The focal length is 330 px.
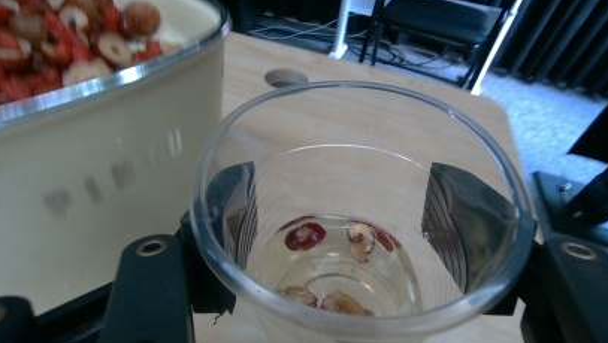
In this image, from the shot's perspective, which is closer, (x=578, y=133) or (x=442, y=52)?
(x=578, y=133)

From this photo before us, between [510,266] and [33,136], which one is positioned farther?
[33,136]

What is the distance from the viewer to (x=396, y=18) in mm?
1113

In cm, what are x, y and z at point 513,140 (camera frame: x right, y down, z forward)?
(21.4, -3.1, 32.7)

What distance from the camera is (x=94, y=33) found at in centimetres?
14.1

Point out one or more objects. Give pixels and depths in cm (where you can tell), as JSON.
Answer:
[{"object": "fruit tub", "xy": [105, 157], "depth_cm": 10.9}, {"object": "clear plastic cup", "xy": [359, 218]}]

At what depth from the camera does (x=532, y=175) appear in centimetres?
122.4

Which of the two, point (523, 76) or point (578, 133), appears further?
point (523, 76)

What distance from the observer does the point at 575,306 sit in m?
0.051

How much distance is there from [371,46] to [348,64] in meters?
1.624

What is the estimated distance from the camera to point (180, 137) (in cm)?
13.3

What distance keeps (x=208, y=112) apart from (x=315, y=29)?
79.34 inches

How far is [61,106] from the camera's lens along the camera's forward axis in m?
0.089

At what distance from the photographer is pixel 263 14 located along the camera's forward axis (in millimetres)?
2111

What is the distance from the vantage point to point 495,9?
51.86 inches

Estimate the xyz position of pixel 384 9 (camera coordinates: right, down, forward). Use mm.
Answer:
(289, -581, 1155)

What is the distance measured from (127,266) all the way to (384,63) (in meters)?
1.879

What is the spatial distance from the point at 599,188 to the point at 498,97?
2.538 ft
